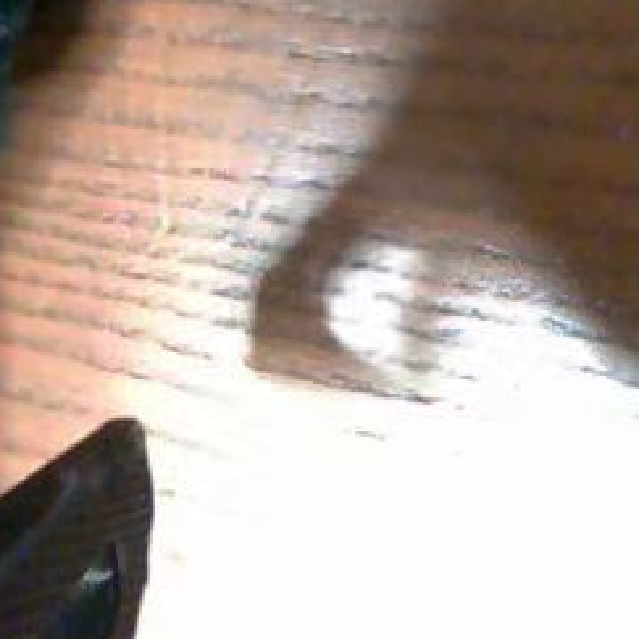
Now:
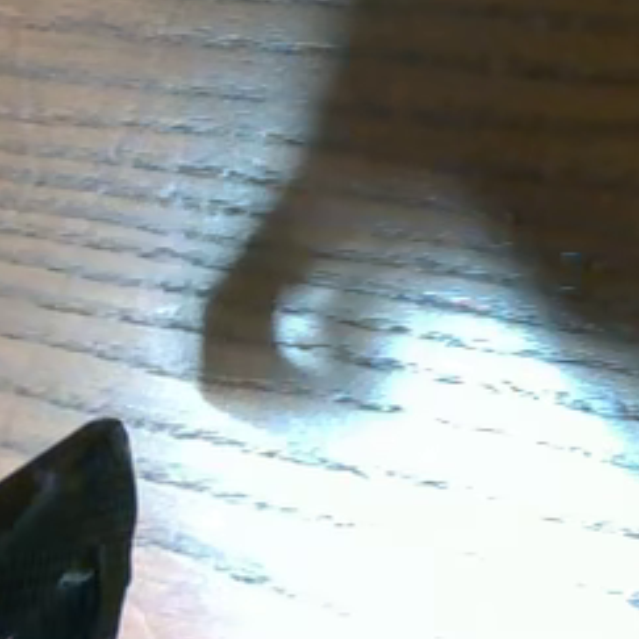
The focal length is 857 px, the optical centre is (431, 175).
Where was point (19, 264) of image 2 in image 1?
[148, 307]
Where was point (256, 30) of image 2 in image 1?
[387, 90]
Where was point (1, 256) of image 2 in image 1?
[131, 299]
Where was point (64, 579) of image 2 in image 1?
on the gripper
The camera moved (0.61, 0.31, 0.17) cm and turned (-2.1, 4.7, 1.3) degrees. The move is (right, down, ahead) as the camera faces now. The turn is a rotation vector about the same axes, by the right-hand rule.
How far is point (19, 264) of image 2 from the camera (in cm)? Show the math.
Same point in image 1: (148, 307)
Lens distortion: small
Corrected for the turn = (148, 307) rotated by (2.1, -4.7, -1.3) degrees = (72, 286)
Shift in x = 72 - 19 = 53 px
Pixels from centre = 72 - 431 = -359 px
Depth = (focal length * move right - pixels from centre * move ahead) / shift = (857 * 0.61 - (-359) * 0.17) / 53 = (522.77 - (-61.03)) / 53 = 583.8 / 53 = 11.0 cm
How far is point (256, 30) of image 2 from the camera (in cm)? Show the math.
Same point in image 1: (387, 90)
Lens distortion: small
Corrected for the turn = (387, 90) rotated by (2.1, -4.7, -1.3) degrees = (313, 59)
Shift in x = 313 - 256 = 57 px
Pixels from centre = 313 - 431 = -118 px
Depth = (focal length * move right - pixels from centre * move ahead) / shift = (857 * 0.61 - (-118) * 0.17) / 57 = (522.77 - (-20.06)) / 57 = 542.83 / 57 = 9.5 cm
